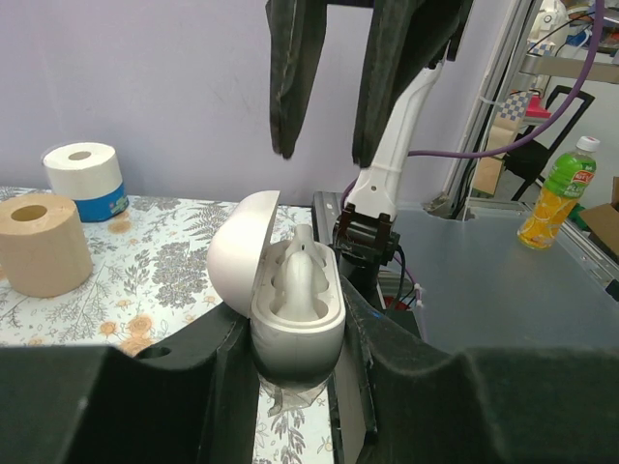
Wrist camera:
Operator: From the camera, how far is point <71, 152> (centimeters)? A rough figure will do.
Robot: 65 cm.
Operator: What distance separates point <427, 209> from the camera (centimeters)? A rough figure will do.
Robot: 83 cm.
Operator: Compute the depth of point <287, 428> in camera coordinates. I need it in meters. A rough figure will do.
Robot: 0.40 m.
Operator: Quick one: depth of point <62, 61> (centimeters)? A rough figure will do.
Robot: 65 cm.
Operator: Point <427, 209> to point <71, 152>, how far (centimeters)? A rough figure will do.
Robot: 70 cm.
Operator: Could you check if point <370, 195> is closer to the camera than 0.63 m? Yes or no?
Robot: Yes.
